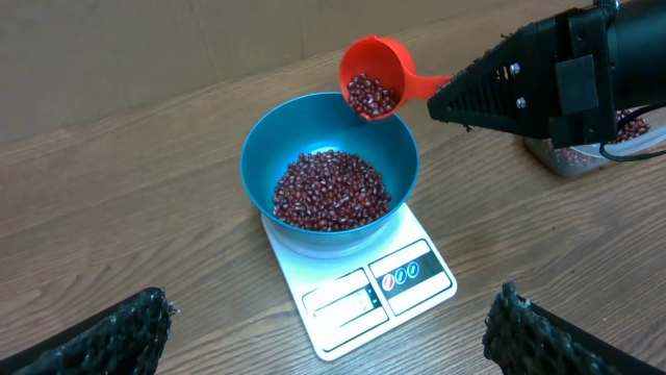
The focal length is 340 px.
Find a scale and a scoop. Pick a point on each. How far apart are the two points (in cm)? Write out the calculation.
Scale: pixel (361, 290), depth ≈ 32.8 cm
Scoop: pixel (378, 57), depth ≈ 26.9 cm
Difference across the image ≈ 20.3 cm
Depth difference = 32.8 - 26.9 = 5.9 cm
Straight-line distance = sqrt(difference across the image^2 + depth difference^2) = sqrt(20.3^2 + 5.9^2) = 21.1 cm
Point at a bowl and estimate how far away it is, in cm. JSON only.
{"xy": [313, 125], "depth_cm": 38.2}
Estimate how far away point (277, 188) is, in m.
0.365
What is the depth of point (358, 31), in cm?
56.8
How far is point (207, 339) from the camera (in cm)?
32.5
